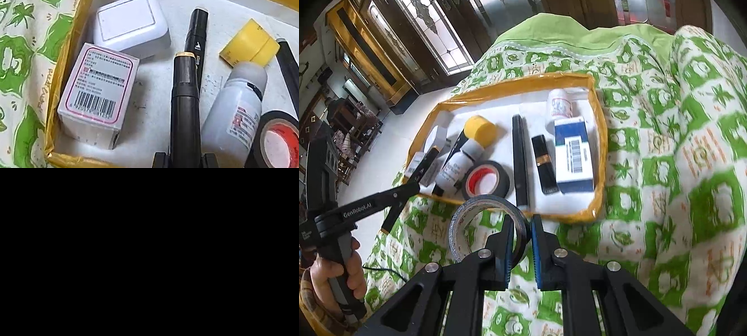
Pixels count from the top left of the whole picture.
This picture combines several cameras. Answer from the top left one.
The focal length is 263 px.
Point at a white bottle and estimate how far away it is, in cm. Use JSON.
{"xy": [236, 114], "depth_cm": 16.1}
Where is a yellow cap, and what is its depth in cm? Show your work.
Location: (249, 45)
Endpoints: (234, 36), (266, 65)
Size in pixels = √((266 − 234)² + (65 − 36)²) = 43 px
Actual size ≈ 3.3 cm
Distance = focal length × actual size ÷ size in pixels = 263 × 3.3 ÷ 43 = 20.2 cm
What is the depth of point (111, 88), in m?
0.138
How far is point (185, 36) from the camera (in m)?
0.217
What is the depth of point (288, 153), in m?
0.204
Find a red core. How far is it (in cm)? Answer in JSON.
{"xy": [281, 150], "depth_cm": 20.3}
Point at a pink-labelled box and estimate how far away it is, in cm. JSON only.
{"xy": [97, 96], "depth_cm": 13.3}
